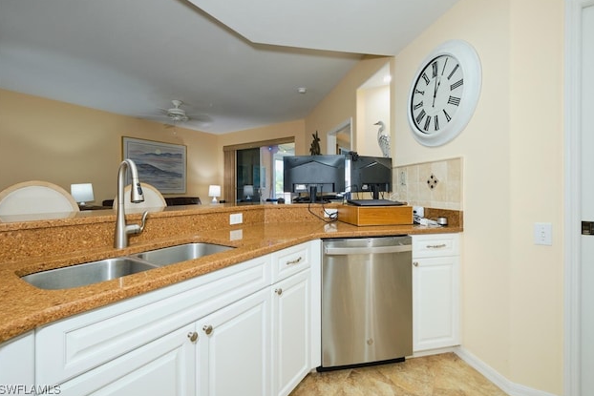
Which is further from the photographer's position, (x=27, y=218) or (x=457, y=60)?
(x=457, y=60)

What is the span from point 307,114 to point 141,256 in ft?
15.2

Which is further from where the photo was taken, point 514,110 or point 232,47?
point 232,47

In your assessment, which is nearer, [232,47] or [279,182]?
[232,47]

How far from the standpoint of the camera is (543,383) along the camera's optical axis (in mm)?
1336

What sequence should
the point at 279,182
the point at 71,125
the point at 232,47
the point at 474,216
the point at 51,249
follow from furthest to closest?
1. the point at 279,182
2. the point at 71,125
3. the point at 232,47
4. the point at 474,216
5. the point at 51,249

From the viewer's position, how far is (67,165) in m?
4.59

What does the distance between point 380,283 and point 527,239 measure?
82cm

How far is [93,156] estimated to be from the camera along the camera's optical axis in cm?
491

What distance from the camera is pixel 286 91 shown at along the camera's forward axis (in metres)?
3.98

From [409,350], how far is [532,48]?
6.15ft

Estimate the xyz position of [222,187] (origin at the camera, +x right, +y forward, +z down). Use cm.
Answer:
(-205, 716, -29)

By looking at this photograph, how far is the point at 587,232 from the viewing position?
1250 millimetres

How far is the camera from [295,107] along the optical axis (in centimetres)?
479

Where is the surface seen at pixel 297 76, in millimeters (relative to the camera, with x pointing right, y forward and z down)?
(9, 3473, -1641)

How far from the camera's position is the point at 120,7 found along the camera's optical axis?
2149 mm

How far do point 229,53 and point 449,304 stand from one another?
3161 millimetres

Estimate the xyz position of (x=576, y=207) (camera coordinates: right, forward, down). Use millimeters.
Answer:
(1387, 1260, 47)

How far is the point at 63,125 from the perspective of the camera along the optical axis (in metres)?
4.56

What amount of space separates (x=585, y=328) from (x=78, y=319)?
2.08 m

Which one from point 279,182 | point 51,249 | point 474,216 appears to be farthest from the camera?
point 279,182

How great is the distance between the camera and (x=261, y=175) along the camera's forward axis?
6740mm

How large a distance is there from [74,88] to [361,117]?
14.1 feet
